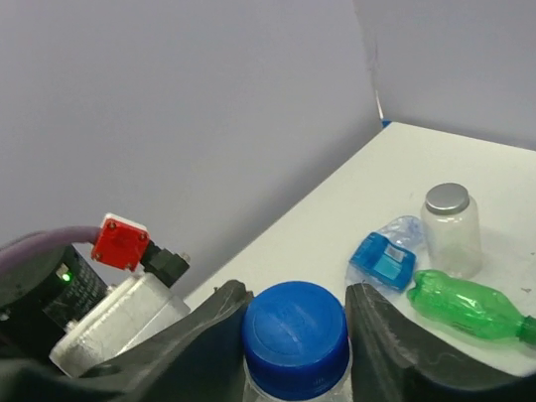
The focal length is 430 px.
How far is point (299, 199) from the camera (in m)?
0.911
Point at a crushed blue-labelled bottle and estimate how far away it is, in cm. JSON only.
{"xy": [384, 260], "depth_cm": 63.7}
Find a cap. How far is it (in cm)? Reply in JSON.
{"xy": [293, 323], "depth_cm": 11.8}
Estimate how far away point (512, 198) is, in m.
0.681
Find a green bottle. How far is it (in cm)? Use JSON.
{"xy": [454, 302], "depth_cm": 52.7}
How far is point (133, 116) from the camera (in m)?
0.637
